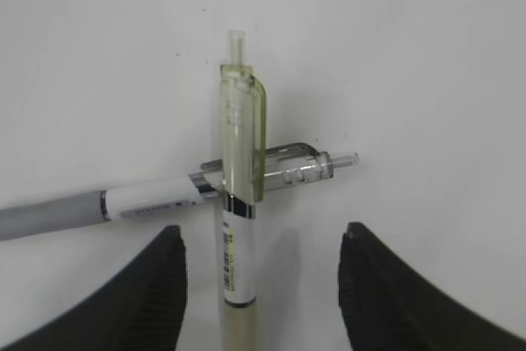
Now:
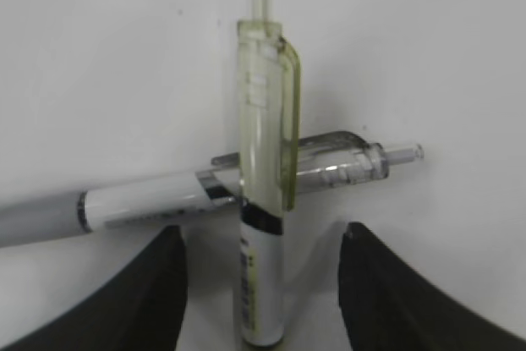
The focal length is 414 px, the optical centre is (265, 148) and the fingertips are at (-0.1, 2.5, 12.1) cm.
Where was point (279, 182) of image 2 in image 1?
[251, 181]
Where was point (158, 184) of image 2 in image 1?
[161, 183]
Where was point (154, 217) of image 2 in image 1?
[157, 208]
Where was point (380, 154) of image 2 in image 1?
[326, 160]
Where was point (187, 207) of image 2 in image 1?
[183, 200]
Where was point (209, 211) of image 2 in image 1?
[199, 203]
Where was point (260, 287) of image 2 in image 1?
[238, 258]
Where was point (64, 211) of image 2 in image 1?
[90, 204]
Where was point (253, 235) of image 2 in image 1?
[232, 219]
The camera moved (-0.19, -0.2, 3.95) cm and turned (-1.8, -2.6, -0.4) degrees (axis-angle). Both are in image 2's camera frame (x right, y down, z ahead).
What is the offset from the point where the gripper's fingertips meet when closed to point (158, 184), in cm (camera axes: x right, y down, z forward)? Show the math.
Same point in image 1: (161, 183)
Lens distortion: small
Corrected for the turn = (161, 183) rotated by (1.8, 2.6, 0.4) degrees = (181, 169)
Shift in x = 181 - 158 = 23 px
Pixels from centre = 181 - 265 = -84 px
Depth = (focal length * move right - pixels from centre * move ahead) / shift = (414 * (-0.19) - (-84) * 3.95) / 23 = (-78.66 - (-331.8)) / 23 = 253.14 / 23 = 11.0 cm
Right of the camera = (x - centre x) * depth / focal length = (158 - 265) * 11.0 / 414 = -2.8 cm
Down from the camera = (y - centre y) * depth / focal length = (184 - 148) * 11.0 / 414 = 1.0 cm
Offset = (right, down, depth) - fingertips = (-2.8, 1.0, 11.0) - (-0.1, 2.5, 12.1) = (-2.7, -1.5, -1.1) cm
Between the fingers? no
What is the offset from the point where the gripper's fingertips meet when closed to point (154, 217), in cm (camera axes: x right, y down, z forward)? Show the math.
Same point in image 1: (157, 208)
Lens distortion: small
Corrected for the turn = (157, 208) rotated by (1.8, 2.6, 0.4) degrees = (177, 194)
Shift in x = 177 - 154 = 23 px
Pixels from centre = 177 - 265 = -88 px
Depth = (focal length * move right - pixels from centre * move ahead) / shift = (414 * (-0.19) - (-88) * 3.95) / 23 = (-78.66 - (-347.6)) / 23 = 268.94 / 23 = 11.7 cm
Right of the camera = (x - centre x) * depth / focal length = (154 - 265) * 11.7 / 414 = -3.1 cm
Down from the camera = (y - centre y) * depth / focal length = (217 - 148) * 11.7 / 414 = 1.9 cm
Offset = (right, down, depth) - fingertips = (-3.1, 1.9, 11.7) - (-0.1, 2.5, 12.1) = (-3.0, -0.6, -0.4) cm
Between the fingers? maybe
